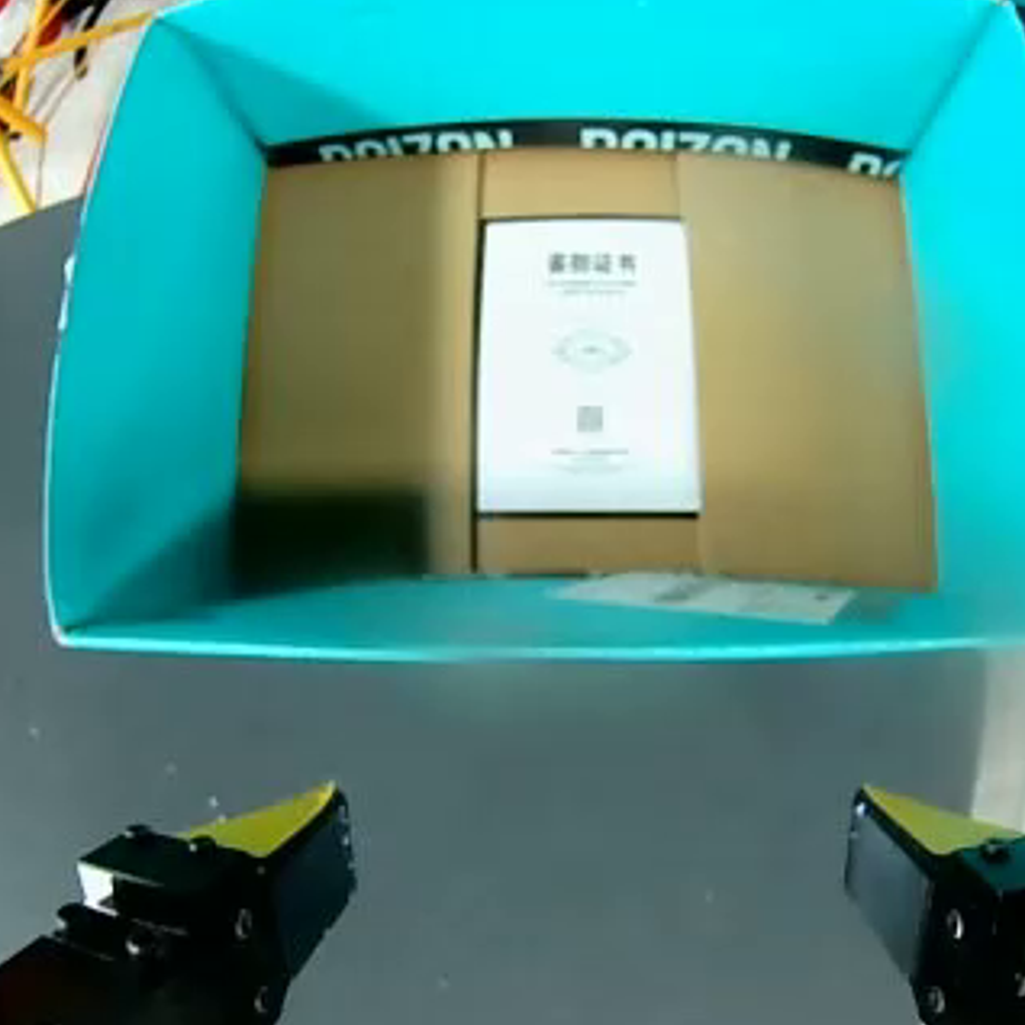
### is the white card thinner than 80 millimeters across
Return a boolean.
false

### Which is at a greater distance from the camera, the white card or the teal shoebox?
white card

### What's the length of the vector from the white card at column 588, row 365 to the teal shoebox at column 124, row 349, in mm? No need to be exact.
229

